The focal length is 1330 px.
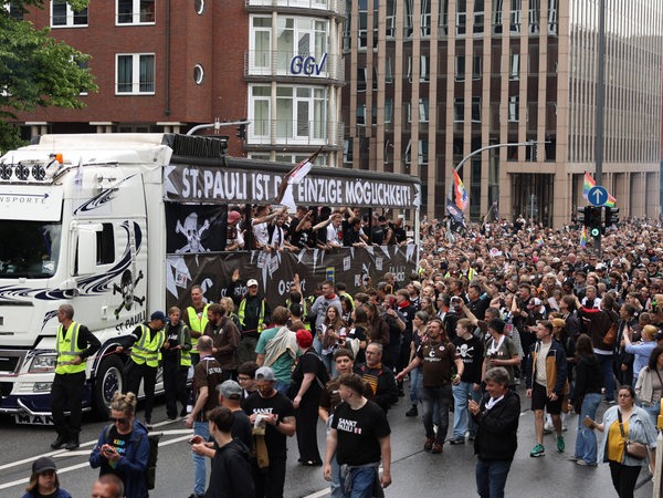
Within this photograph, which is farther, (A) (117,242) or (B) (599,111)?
(B) (599,111)

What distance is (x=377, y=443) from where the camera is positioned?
34.6 ft

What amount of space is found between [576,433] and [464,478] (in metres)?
3.49

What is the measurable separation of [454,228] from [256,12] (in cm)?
1256

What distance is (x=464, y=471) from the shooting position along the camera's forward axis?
48.0 ft

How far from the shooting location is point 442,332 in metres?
15.5

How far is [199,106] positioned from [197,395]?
1661 inches

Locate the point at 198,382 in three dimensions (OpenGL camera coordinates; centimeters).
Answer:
(-133, -133, -1334)

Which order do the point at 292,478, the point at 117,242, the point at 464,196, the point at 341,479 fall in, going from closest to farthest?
the point at 341,479 < the point at 292,478 < the point at 117,242 < the point at 464,196

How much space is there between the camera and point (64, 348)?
50.5 feet

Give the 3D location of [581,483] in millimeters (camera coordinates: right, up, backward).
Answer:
(2659, -2483, -14146)

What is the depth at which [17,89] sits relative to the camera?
27.3 metres

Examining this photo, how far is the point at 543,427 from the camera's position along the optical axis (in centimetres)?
1562

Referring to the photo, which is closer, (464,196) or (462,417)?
(462,417)

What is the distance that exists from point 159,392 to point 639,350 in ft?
21.8

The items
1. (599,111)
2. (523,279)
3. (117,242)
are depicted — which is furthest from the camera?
(599,111)

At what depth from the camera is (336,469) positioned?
11531 mm

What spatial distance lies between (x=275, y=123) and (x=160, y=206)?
4088cm

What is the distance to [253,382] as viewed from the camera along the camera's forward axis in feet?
38.9

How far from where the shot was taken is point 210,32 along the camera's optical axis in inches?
2252

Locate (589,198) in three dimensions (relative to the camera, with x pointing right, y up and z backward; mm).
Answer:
(6419, 1251, -33125)

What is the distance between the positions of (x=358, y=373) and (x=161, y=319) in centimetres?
330

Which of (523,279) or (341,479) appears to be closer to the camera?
(341,479)
